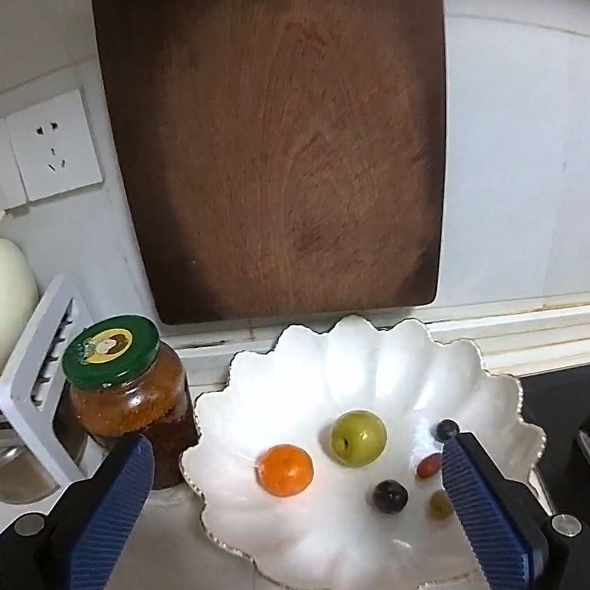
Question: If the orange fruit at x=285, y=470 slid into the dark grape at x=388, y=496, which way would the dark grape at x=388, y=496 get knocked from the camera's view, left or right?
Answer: right

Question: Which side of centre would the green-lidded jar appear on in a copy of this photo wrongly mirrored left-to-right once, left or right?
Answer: right

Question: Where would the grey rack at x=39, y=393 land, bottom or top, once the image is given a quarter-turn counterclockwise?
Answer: bottom

